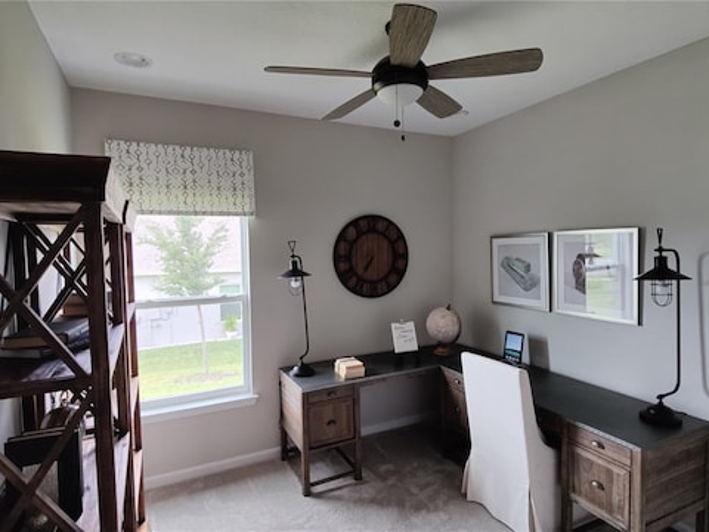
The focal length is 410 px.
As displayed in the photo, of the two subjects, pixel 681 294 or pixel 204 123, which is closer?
pixel 681 294

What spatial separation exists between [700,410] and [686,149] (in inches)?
54.1

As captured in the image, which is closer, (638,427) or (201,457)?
(638,427)

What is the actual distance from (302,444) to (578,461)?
5.40ft

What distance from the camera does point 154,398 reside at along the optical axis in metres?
2.92

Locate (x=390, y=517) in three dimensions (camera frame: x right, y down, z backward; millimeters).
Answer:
(221, 1521, -2486)

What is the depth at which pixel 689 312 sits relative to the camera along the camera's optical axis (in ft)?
7.09

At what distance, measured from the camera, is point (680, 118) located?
217 cm

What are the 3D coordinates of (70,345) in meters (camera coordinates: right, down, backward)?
(-0.81, 0.23, -1.20)

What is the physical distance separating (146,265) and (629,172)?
3.16m

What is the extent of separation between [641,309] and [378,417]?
2.22m

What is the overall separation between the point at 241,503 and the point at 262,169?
2291mm

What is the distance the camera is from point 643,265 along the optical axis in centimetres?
236

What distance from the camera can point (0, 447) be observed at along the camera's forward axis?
1.20 m

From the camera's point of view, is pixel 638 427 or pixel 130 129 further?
pixel 130 129

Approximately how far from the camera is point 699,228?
83.2 inches

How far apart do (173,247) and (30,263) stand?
150 cm

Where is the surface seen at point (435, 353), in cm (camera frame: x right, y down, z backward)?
(68, 74, -348)

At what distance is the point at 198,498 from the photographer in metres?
2.72

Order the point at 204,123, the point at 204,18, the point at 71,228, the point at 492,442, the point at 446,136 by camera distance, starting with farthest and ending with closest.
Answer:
the point at 446,136 → the point at 204,123 → the point at 492,442 → the point at 204,18 → the point at 71,228

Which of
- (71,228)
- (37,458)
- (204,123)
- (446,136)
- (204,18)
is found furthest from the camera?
(446,136)

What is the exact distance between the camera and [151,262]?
9.52ft

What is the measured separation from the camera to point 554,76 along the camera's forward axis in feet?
8.21
